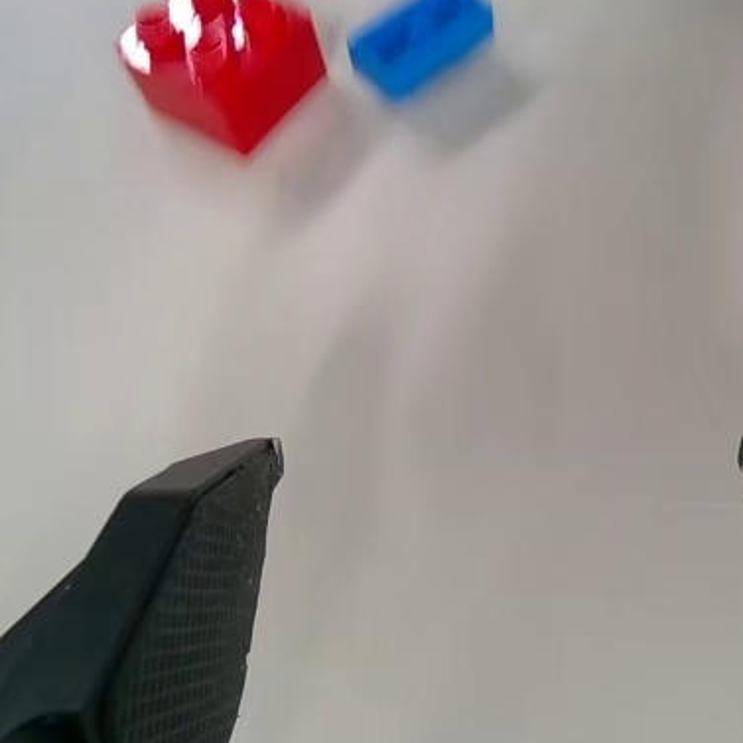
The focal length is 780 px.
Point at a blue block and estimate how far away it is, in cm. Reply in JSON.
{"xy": [442, 24], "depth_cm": 18.4}
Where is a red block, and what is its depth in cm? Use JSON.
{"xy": [223, 56], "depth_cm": 16.8}
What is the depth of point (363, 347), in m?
0.167
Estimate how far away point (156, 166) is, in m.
0.185
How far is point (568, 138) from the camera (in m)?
0.187
